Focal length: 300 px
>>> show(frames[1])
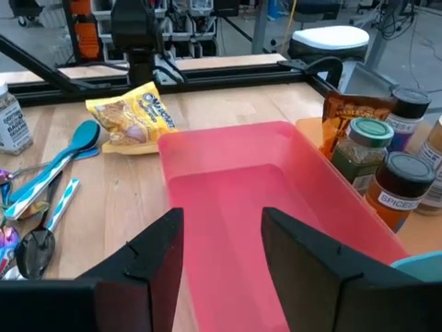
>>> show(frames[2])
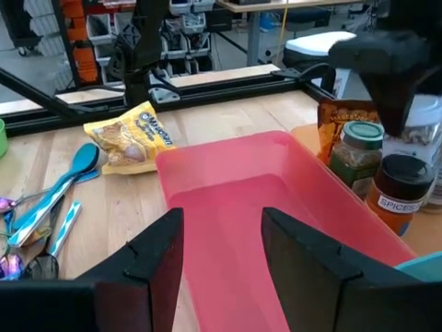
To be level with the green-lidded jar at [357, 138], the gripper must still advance 0.211 m.
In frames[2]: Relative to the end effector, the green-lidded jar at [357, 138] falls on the right.
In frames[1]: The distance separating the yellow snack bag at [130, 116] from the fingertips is 0.368 m.
